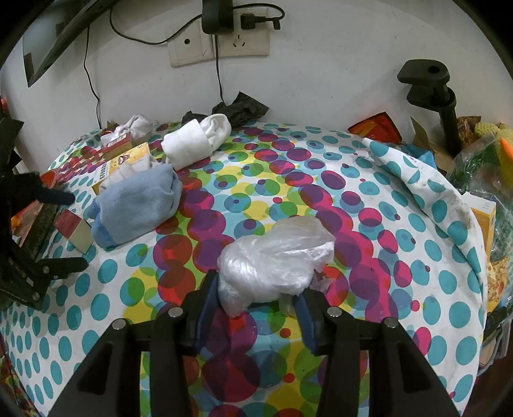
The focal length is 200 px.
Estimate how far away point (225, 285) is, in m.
0.099
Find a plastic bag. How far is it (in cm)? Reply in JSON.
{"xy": [276, 257], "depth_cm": 9.3}
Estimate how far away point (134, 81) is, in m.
0.271
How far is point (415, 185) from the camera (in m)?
0.147
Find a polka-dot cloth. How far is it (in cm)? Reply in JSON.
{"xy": [353, 199], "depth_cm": 17.4}
